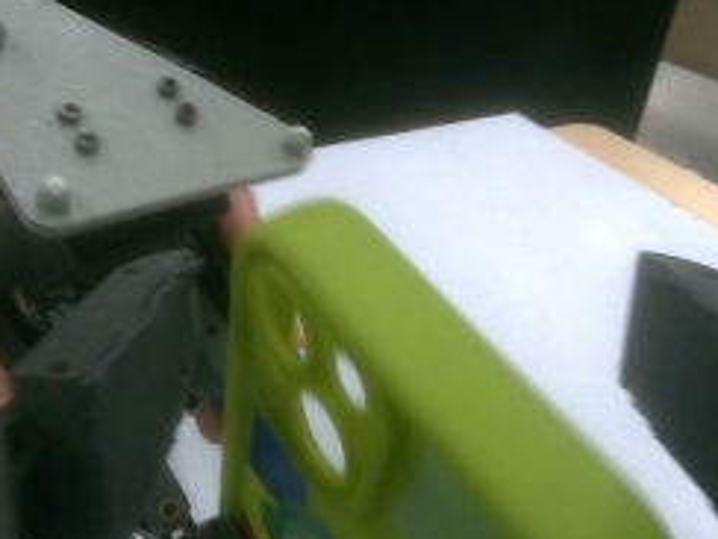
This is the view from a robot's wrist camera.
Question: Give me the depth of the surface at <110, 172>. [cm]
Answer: Around 10 cm

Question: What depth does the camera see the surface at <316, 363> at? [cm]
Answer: Around 7 cm

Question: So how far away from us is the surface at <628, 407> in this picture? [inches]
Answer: Around 12 in

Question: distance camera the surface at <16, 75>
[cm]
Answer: Around 10 cm

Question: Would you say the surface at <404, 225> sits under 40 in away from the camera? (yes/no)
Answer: Yes

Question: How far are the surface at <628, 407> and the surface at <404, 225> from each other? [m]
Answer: Around 0.19 m

